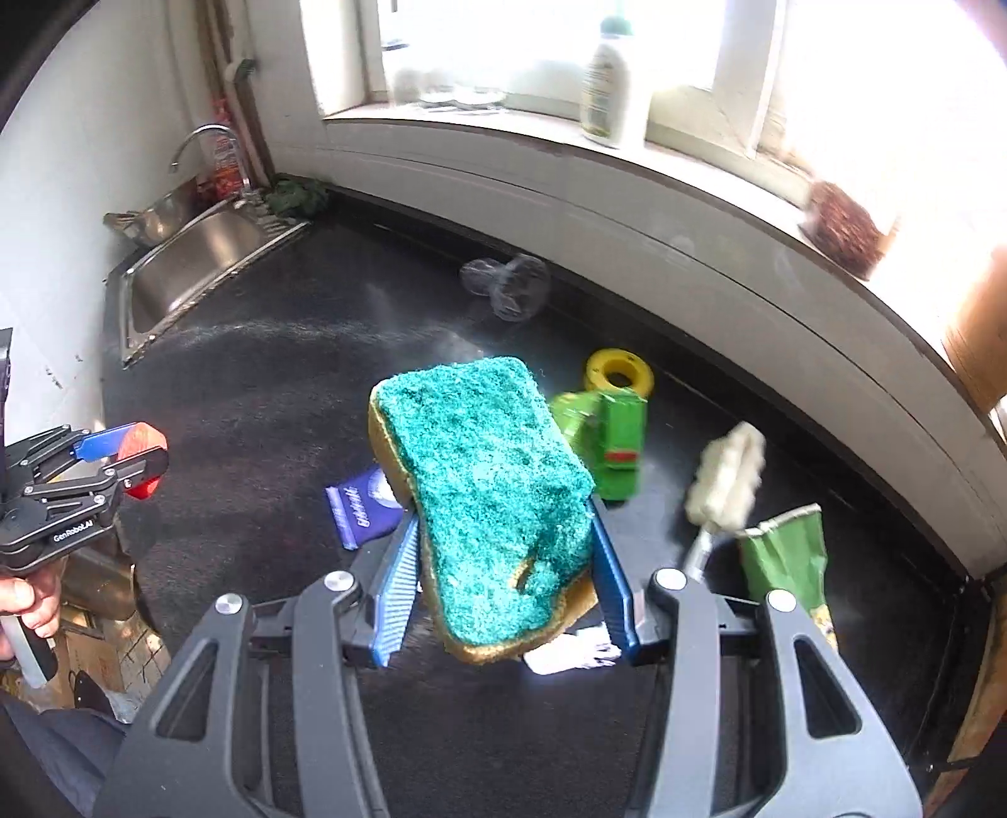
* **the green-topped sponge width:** 50 mm
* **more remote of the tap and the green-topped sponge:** The tap
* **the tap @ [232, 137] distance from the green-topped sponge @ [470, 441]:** 1053 mm
